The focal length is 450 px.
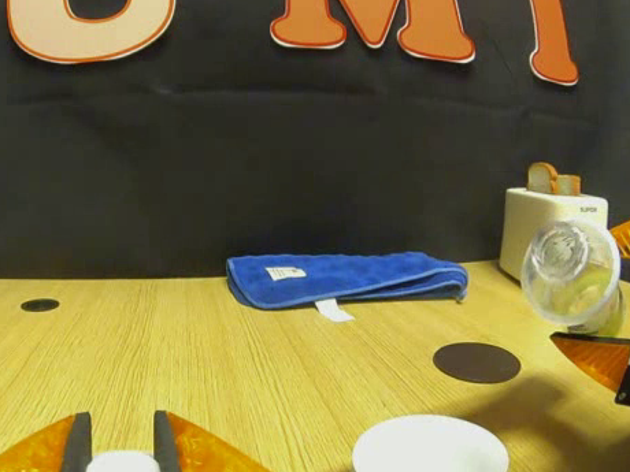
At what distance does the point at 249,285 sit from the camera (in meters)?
0.619

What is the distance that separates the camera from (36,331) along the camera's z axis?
0.411m

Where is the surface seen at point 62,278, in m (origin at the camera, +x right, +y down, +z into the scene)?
(-0.402, 0.082, 0.616)

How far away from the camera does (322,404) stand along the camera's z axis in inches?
13.73

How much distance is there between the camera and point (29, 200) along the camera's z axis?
0.553 meters

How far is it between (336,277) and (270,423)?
0.348 metres

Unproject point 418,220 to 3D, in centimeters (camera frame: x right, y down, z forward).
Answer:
(18.1, -2.7, 73.8)

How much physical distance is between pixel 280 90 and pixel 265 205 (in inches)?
7.85

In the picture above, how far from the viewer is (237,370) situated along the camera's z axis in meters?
0.402

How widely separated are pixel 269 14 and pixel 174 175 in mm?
322

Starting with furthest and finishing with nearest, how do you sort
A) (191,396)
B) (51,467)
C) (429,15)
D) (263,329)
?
(429,15)
(263,329)
(191,396)
(51,467)

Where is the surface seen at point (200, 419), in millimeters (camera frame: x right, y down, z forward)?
(-76, 161, 304)

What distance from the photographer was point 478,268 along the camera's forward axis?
766 millimetres

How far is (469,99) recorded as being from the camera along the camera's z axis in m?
0.682

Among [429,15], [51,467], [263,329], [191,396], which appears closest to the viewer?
[51,467]

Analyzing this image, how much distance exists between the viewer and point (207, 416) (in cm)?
31.0

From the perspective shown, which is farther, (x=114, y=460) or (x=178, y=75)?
(x=178, y=75)

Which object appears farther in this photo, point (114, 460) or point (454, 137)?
point (454, 137)

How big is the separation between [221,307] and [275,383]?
0.746 feet

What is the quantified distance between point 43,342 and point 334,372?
30.9 cm

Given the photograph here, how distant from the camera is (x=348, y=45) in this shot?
63.2 cm

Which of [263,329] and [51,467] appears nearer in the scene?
[51,467]

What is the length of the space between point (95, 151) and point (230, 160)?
0.674ft
